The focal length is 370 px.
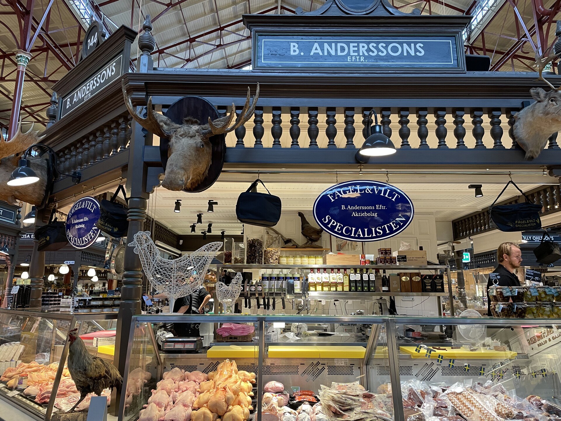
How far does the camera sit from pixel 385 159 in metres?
3.68

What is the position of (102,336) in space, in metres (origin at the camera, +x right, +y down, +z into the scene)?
(-1.82, 1.28, 3.73)

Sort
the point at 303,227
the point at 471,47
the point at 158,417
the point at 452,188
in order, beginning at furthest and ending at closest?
1. the point at 471,47
2. the point at 303,227
3. the point at 452,188
4. the point at 158,417

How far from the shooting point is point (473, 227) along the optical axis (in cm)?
1048

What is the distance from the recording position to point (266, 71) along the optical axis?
153 inches

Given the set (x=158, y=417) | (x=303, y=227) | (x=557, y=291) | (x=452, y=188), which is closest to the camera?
(x=158, y=417)

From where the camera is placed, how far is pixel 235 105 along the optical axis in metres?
3.82

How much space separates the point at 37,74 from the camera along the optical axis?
12.9 m

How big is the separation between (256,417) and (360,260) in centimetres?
560

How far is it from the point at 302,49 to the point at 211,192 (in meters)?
5.13

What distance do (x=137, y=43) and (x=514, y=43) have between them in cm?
1201

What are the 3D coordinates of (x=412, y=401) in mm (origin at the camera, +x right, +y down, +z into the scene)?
(908, 1314, 2516)

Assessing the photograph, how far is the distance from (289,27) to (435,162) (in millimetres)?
2123

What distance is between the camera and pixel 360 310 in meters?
9.17

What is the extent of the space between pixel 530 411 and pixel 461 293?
9493mm

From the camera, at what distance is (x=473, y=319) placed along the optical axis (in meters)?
2.43

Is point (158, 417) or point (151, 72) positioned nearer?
point (158, 417)

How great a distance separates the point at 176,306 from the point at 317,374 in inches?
179

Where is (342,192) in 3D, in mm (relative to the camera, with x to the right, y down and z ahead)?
(628, -178, 3686)

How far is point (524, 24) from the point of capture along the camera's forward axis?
8586mm

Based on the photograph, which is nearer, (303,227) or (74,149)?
(74,149)

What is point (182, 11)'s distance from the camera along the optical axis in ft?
38.8

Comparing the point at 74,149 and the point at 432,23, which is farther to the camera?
the point at 74,149
